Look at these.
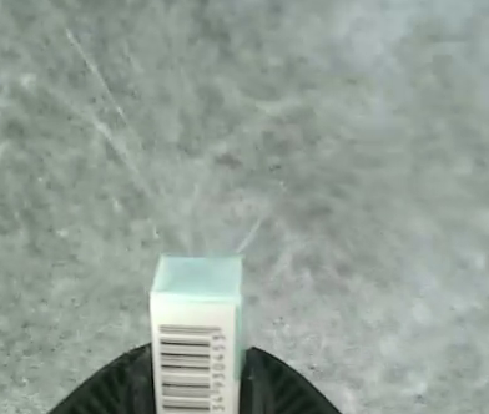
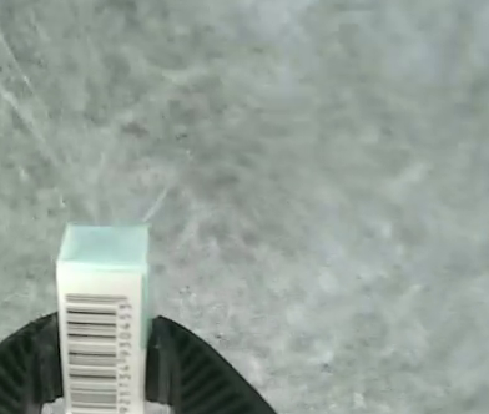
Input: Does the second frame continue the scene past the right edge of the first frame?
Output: yes
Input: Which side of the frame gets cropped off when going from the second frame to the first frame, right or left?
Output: right
